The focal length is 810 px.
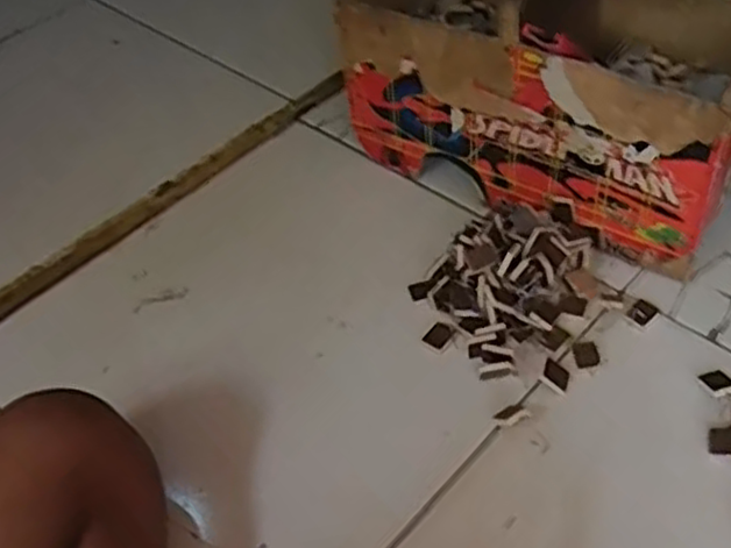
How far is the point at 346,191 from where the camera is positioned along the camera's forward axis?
0.748m

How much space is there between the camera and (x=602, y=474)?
0.552 m

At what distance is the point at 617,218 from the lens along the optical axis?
0.645 metres

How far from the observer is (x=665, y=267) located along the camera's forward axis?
2.091 feet

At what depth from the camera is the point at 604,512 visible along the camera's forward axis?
0.537m

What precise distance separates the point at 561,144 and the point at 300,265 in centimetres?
24.2

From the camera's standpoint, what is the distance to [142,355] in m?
0.667

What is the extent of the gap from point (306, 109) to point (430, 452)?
411 mm

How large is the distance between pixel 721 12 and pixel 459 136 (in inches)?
9.22

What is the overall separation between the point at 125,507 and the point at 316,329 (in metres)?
0.210

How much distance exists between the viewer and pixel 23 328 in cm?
70.3

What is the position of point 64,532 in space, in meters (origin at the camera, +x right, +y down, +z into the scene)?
(-0.171, 0.147, 0.477)

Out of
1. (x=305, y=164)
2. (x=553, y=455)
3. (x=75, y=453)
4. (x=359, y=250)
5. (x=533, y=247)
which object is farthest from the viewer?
(x=305, y=164)

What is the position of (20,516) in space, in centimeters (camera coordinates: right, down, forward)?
(-19.6, 13.7, 47.6)

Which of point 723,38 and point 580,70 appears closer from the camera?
point 580,70

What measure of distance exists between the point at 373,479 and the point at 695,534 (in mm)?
213

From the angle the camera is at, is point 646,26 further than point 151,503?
Yes

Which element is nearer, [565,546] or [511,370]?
[565,546]

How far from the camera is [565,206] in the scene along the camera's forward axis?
25.69 inches

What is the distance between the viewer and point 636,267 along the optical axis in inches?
26.18

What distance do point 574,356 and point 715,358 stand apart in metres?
0.103

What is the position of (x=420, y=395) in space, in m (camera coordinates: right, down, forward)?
(0.041, 0.090, 0.606)

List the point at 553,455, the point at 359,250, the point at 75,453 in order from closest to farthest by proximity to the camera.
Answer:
1. the point at 75,453
2. the point at 553,455
3. the point at 359,250
